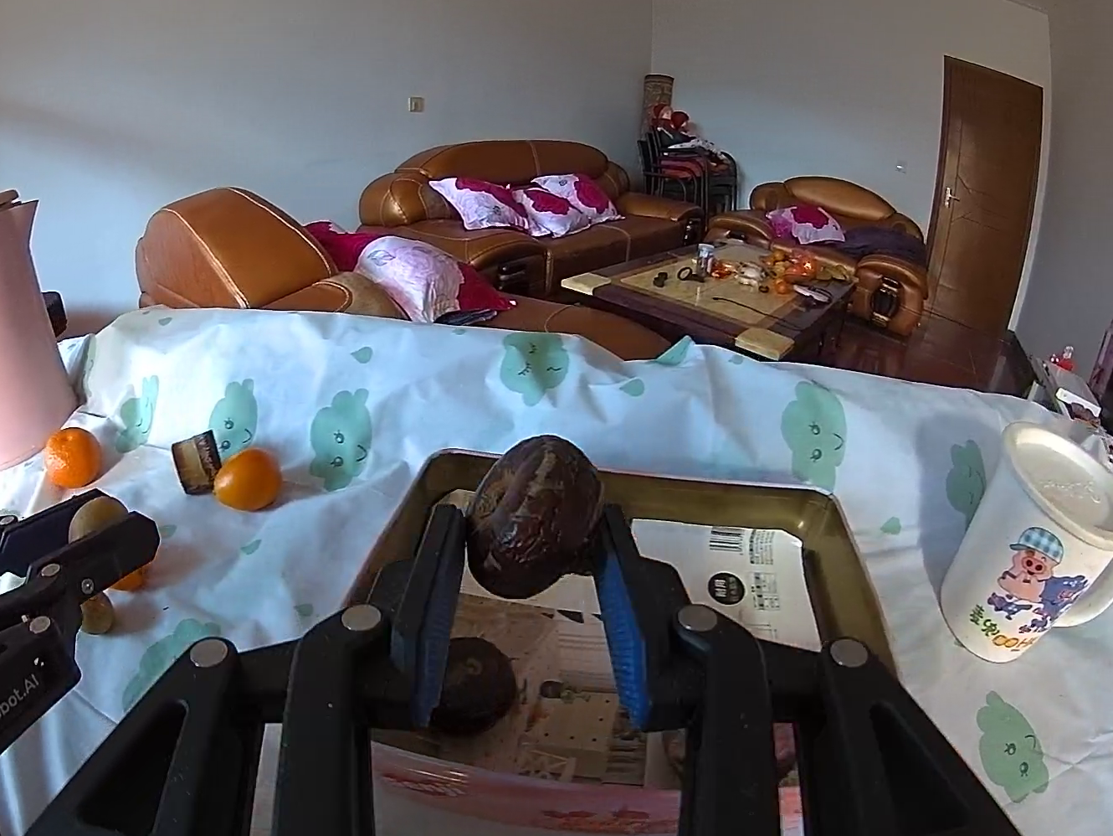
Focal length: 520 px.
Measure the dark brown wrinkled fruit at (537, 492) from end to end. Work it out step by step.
Actual span ≈ 3.6 cm
Endpoints: (520, 598), (547, 435)
Apparent span = √((547 - 520)² + (598 - 435)²) = 165 px
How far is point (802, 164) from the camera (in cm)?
341.4
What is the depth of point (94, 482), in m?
0.265
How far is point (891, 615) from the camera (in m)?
0.192
